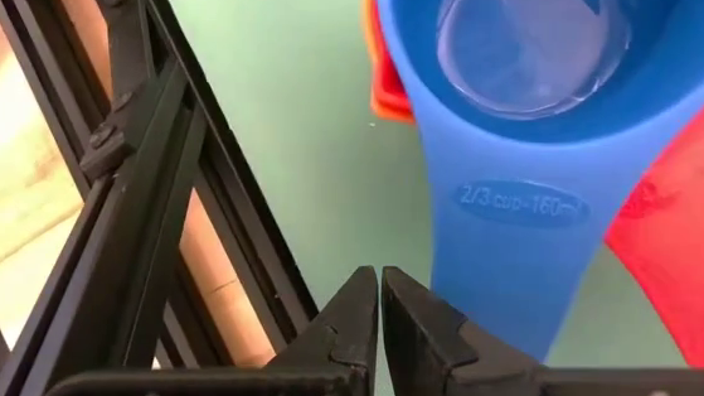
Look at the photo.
Give the depth of point <224, 28> relative to the camera. Round it.
Answer: 17 cm
Which is farther out, point <256, 256> or point <81, 279>?
Answer: Point <256, 256>
depth of point <251, 61>
Round it.
Answer: 17 cm
Given point <460, 319> and point <122, 222>, return the one farther from the camera.
Answer: Point <122, 222>
Report the depth value at point <165, 129>. Round it.
Answer: 14 cm
